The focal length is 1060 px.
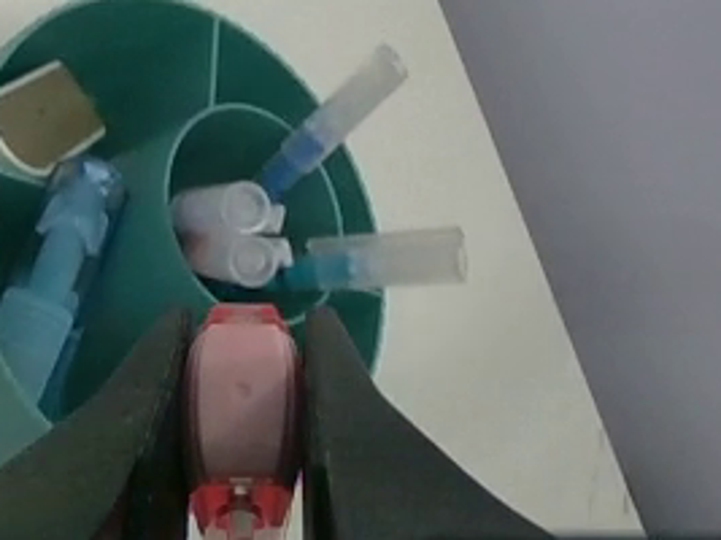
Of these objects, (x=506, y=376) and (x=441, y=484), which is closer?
(x=441, y=484)

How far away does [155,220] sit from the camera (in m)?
0.257

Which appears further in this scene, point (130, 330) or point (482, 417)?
point (482, 417)

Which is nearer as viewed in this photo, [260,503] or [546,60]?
[260,503]

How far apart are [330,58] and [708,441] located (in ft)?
1.016

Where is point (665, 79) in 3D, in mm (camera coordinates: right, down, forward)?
(163, -103, 570)

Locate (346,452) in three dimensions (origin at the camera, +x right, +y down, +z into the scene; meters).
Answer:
(-0.001, 0.016, 0.095)

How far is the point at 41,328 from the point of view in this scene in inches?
10.36

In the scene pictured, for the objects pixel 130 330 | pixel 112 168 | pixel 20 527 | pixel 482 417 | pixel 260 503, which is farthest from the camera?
pixel 482 417

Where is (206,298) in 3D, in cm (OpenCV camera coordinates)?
(-3.8, 0.7, 26.1)

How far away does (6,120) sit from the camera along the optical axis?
10.98 inches

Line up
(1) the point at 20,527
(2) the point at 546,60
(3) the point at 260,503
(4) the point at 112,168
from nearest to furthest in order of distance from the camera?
(1) the point at 20,527 → (3) the point at 260,503 → (4) the point at 112,168 → (2) the point at 546,60

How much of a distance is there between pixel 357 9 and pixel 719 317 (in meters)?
0.259

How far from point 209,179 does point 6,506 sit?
0.743 feet

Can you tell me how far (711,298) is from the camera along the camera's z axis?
58.8 centimetres

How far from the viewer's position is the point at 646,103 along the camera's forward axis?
22.81 inches

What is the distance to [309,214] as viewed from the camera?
303 millimetres

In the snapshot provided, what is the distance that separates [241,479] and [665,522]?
1.836ft

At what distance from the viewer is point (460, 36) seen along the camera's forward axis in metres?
0.629

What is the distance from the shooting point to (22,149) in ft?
0.937

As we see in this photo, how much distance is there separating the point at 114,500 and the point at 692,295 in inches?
21.58

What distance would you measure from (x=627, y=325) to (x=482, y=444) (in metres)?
0.152

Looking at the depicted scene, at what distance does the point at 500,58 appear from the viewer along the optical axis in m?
0.621
